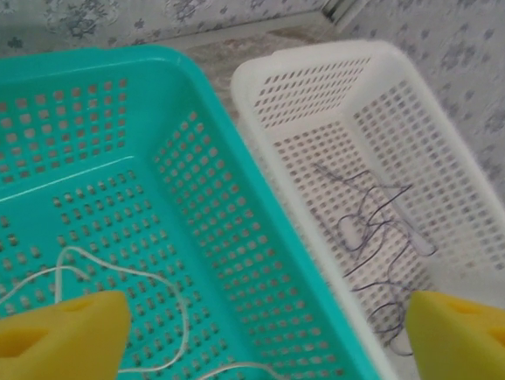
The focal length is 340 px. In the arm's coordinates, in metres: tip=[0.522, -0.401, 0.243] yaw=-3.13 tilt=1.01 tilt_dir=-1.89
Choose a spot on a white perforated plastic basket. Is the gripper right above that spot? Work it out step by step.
White perforated plastic basket: at (467, 172)
Going straight down, the gripper lands at: (140, 339)
Gap right in the image ≈ 0.318 m
Gap up in the image ≈ 0.178 m
Image right, in the arm's axes = (cos(yaw), sin(yaw)) = (cos(-3.13), sin(-3.13)) = (-1.000, -0.012)
Image up, in the arm's axes = (-sin(yaw), cos(yaw)) = (0.012, -1.000)
Move = gap right × image right + gap up × image up = 0.318 × (-1.000, -0.012) + 0.178 × (0.012, -1.000) = (-0.316, -0.182) m
New position = tip + move = (0.522, -0.401) + (-0.316, -0.182) = (0.206, -0.583) m
Distance to move = √((-0.316)² + (-0.182)²) = 0.365 m
Lined up (within 0.02 m)? 0.365 ≥ 0.02, so no
